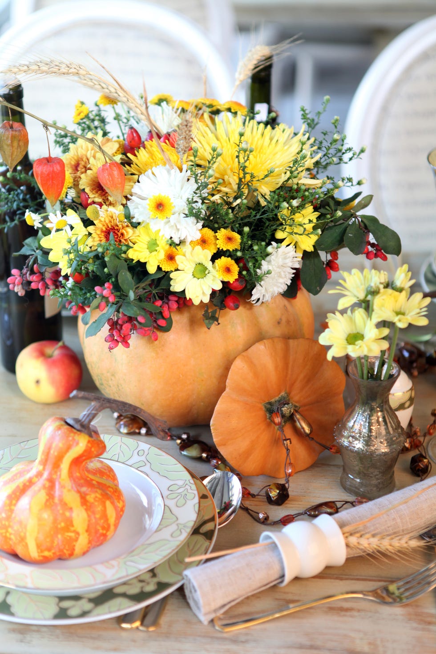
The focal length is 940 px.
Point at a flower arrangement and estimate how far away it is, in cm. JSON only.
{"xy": [373, 318], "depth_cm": 81.0}
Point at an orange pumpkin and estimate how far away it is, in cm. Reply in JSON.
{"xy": [190, 357], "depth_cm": 97.6}
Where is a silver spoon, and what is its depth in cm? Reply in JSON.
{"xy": [224, 511], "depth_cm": 87.4}
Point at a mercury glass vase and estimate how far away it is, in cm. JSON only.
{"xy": [369, 435], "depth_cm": 87.6}
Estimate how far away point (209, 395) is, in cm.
99.8
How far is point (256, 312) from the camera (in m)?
0.994
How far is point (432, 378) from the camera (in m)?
1.149
